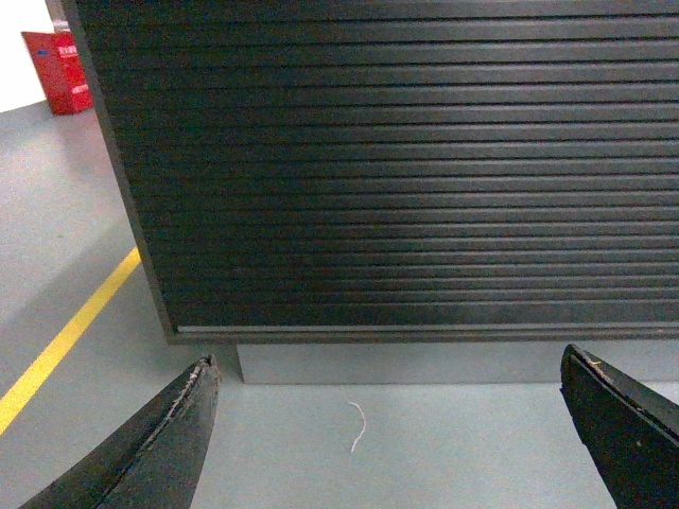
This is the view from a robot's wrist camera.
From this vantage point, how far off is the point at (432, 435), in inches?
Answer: 28.4 inches.
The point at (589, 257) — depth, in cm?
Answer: It's roughly 61.4 centimeters from the lens.
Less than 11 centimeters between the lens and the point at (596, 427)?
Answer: Yes
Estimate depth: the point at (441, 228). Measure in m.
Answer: I'd say 0.594 meters.
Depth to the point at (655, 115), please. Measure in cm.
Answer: About 51.3 centimeters.
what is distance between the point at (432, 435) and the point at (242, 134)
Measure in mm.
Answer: 564 millimeters
